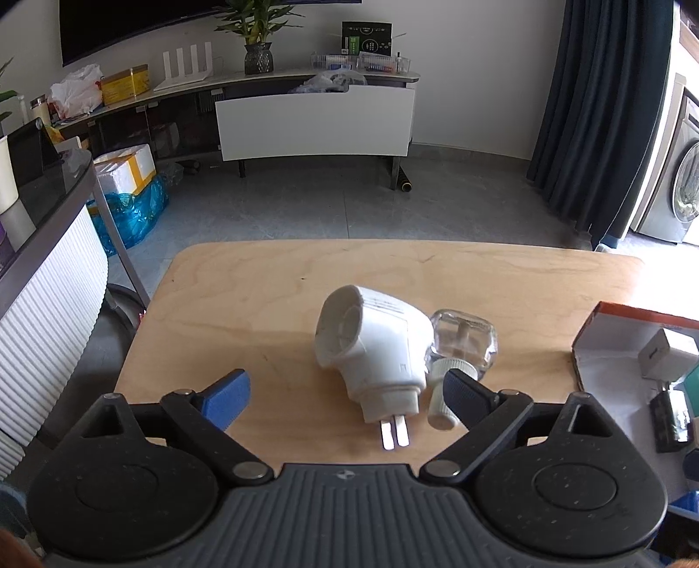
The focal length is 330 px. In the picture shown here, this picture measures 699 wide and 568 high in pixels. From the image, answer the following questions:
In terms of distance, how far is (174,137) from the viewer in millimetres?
1087

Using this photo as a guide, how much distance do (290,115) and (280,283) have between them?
2.697 ft

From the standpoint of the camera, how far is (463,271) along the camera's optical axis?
0.28 meters

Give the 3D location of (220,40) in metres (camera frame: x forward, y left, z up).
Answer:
(0.917, 0.507, 1.049)

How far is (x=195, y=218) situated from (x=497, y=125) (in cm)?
141.7

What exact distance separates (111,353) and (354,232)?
75.9 cm

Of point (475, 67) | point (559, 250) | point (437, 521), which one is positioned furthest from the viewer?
point (475, 67)

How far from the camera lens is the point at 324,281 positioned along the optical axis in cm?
26.8

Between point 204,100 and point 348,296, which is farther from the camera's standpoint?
point 204,100

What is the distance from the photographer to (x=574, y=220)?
1177mm

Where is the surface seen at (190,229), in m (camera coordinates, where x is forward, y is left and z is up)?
(0.979, 0.520, 0.252)

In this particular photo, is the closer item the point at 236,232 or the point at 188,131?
the point at 236,232

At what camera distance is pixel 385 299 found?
0.18 meters

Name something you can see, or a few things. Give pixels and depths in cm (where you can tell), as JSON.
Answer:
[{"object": "white plug-in heater", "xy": [371, 345], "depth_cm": 17.0}, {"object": "wooden table", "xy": [244, 306], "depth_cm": 24.7}, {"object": "clear refill bottle", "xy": [463, 345]}]

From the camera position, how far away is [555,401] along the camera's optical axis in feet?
0.63

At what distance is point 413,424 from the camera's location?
0.18 metres

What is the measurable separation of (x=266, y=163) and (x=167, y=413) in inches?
56.72

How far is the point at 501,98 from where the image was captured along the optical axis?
121.2 centimetres
